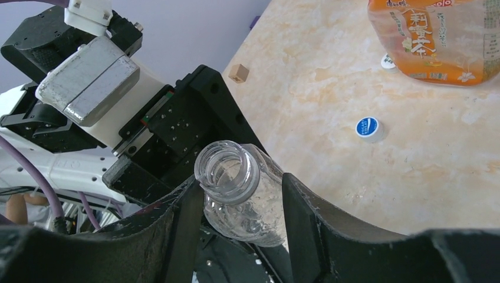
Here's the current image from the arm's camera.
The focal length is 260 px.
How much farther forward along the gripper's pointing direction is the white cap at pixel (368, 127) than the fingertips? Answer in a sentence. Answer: The remaining forward travel before the fingers are even with the white cap at pixel (368, 127) is 5.4 in.
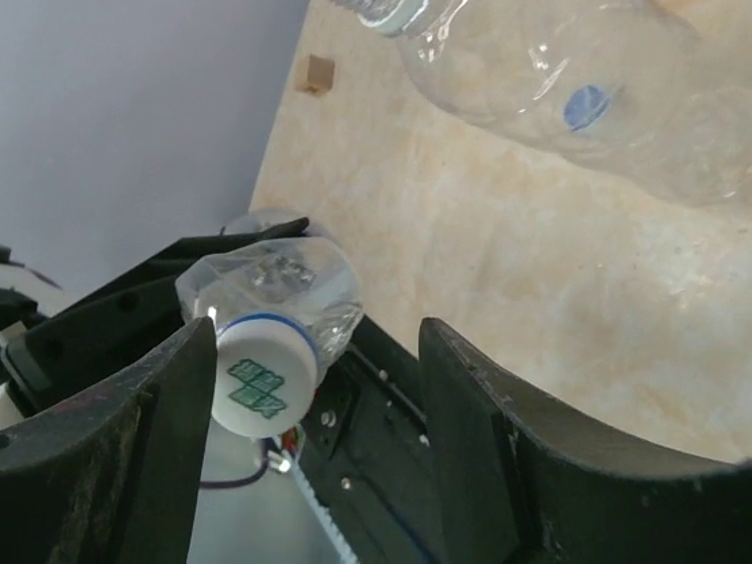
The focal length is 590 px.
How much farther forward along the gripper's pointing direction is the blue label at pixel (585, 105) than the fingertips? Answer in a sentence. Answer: The remaining forward travel before the fingers are even with the blue label at pixel (585, 105) is 2.8 in.
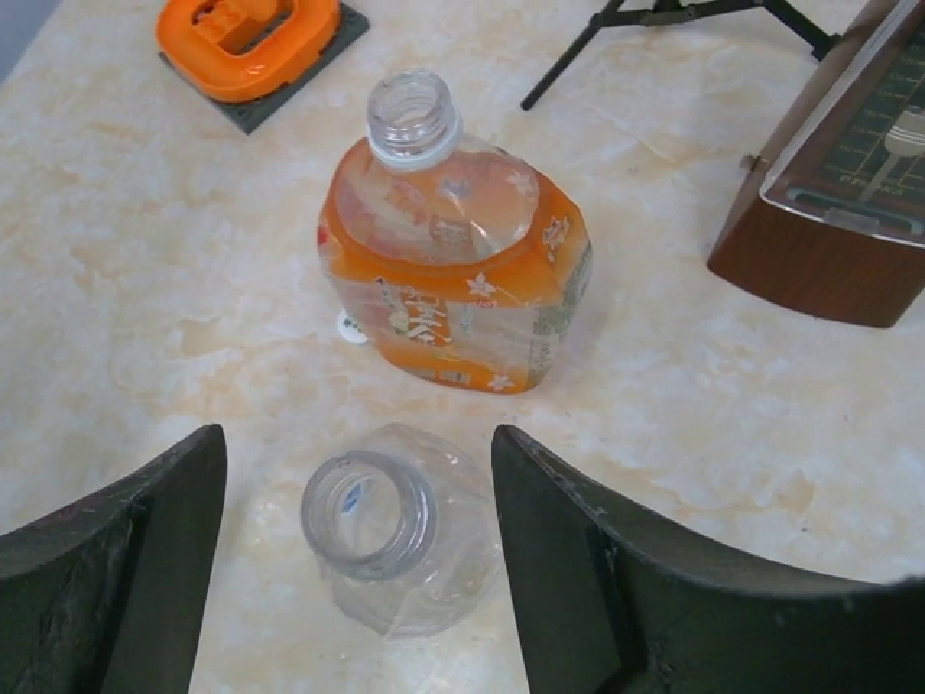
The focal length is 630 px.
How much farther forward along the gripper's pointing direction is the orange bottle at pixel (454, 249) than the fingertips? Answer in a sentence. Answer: The remaining forward travel before the fingers are even with the orange bottle at pixel (454, 249) is 3.7 in.
